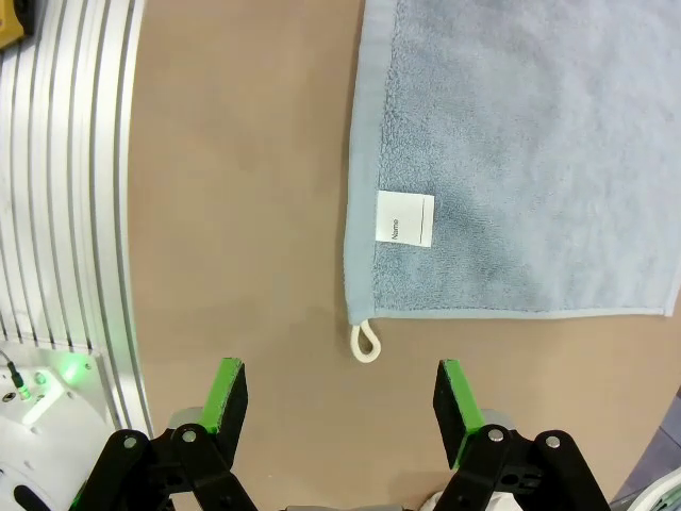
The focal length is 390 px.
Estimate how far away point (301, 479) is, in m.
0.29
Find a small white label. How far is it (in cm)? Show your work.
Position in the image: (404, 218)
Edge pixels: (376, 216), (432, 221)
Size in pixels = √((432 - 376)² + (221 - 216)²) = 56 px
Physical size ≈ 3.6 cm
Distance = focal length · physical size / size in pixels = 390 · 3.6 / 56 = 25.1 cm
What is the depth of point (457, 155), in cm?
22.1
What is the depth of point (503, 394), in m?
0.28
